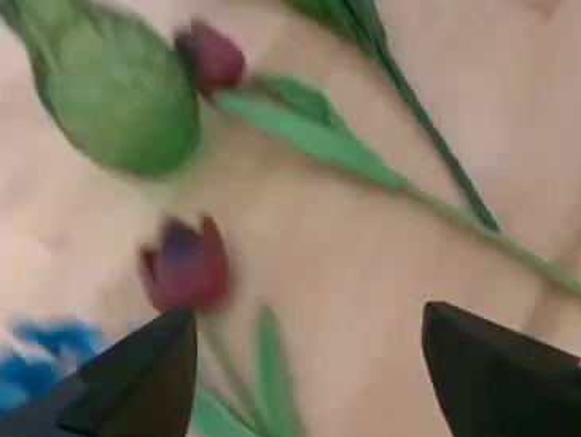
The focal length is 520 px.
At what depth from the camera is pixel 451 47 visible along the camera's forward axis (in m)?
0.280

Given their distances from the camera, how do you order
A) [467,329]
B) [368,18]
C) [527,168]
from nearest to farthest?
[467,329]
[527,168]
[368,18]

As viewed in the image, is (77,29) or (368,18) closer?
(77,29)

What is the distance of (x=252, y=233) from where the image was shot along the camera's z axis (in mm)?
264

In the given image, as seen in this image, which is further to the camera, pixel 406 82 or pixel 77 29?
pixel 406 82

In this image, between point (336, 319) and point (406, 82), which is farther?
point (406, 82)

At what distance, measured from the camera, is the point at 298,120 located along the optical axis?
26.1cm

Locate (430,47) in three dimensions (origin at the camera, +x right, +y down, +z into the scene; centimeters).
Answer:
(7.4, -9.1, 28.4)

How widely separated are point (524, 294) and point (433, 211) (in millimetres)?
53

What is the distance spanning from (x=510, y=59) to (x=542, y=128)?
43mm

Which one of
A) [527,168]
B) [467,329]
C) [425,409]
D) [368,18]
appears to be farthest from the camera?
[368,18]

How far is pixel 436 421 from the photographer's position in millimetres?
206

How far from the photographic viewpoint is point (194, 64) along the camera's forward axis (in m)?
0.283

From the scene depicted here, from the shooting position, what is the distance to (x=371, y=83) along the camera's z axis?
283mm

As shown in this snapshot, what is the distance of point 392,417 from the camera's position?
210 millimetres

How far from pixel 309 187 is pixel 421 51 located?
0.316 feet

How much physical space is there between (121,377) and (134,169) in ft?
0.698

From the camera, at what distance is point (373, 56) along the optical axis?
0.947ft

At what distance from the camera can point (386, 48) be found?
0.286 meters

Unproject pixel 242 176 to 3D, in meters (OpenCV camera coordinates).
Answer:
(-0.026, -0.023, 0.280)

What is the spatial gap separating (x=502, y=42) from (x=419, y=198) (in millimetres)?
97

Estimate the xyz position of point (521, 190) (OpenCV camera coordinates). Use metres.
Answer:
(0.103, -0.012, 0.238)
